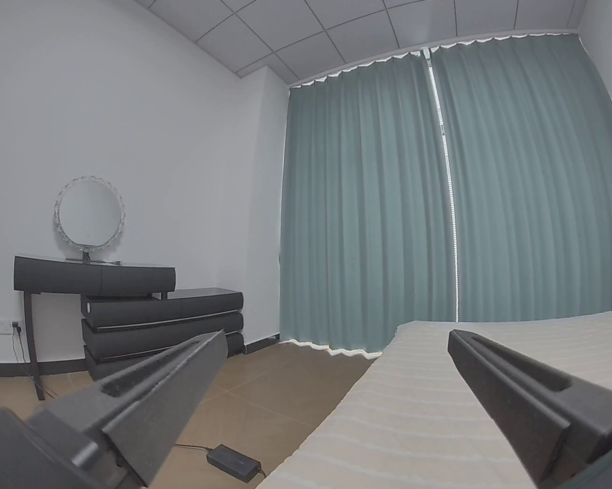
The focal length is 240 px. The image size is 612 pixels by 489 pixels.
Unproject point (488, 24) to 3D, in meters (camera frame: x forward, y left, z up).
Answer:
(1.272, -1.632, 1.998)

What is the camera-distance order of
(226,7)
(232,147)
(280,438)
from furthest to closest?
(232,147)
(226,7)
(280,438)

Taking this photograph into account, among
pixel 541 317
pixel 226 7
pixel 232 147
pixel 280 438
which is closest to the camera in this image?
pixel 280 438

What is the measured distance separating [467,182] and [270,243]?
185.0 centimetres

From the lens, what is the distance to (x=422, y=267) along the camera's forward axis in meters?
1.771

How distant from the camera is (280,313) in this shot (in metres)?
2.454

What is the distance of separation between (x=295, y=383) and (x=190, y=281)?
1.233 metres

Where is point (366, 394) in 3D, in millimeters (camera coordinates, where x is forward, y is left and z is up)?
(665, -170, -459)

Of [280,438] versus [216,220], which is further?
[216,220]

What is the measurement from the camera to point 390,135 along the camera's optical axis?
77.28 inches

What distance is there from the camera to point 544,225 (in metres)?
1.274

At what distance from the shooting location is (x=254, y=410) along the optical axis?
115.8cm

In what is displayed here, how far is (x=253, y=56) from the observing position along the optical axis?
211.4 cm

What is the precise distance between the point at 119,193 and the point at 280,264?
157.4 cm

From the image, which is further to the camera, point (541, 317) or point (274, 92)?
point (274, 92)

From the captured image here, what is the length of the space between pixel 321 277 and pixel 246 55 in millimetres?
2425

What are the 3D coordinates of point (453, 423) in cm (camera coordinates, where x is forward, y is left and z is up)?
(45.3, -34.1, -44.9)

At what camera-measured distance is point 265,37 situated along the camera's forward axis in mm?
1852

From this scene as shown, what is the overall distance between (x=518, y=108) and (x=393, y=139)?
1.157 meters

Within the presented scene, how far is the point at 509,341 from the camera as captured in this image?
0.880 meters

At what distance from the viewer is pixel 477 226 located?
1.549 m

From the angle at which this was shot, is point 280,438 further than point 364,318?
No

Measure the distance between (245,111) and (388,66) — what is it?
5.148ft
